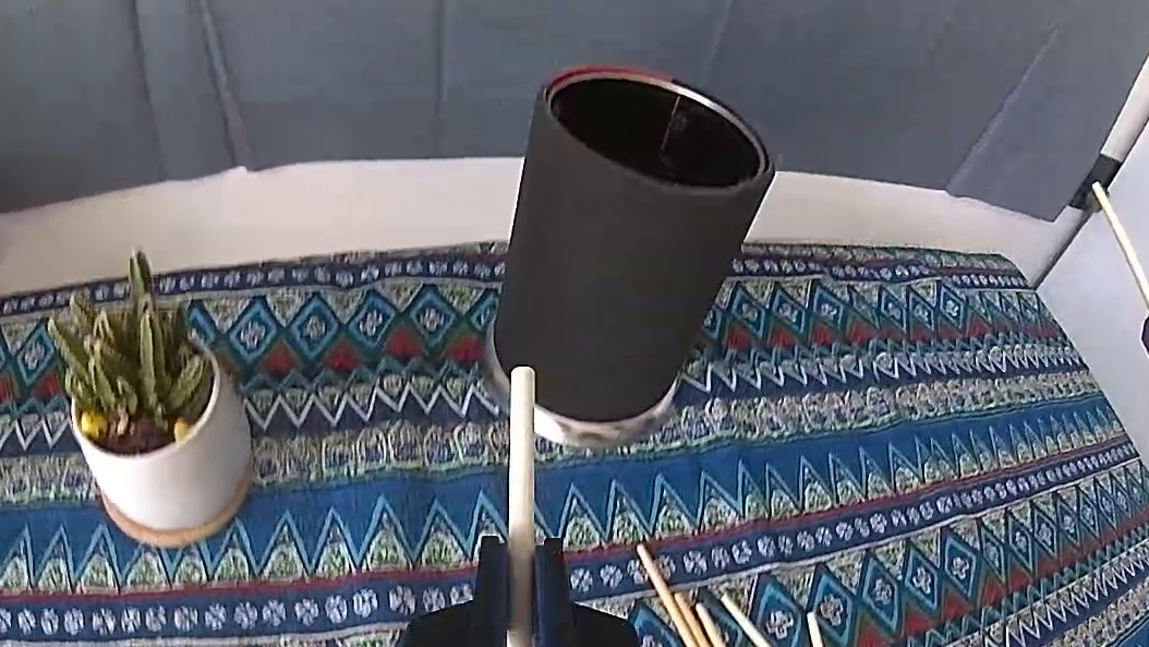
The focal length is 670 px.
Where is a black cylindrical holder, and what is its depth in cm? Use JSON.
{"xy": [646, 182], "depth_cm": 23.5}
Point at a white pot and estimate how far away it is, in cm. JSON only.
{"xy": [180, 488], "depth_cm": 25.6}
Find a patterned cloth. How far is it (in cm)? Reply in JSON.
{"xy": [889, 447], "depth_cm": 38.8}
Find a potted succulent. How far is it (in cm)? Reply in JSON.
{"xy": [156, 414], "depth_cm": 24.8}
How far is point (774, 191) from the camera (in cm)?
55.5
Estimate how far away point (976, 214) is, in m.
0.62
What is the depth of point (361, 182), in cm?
47.7
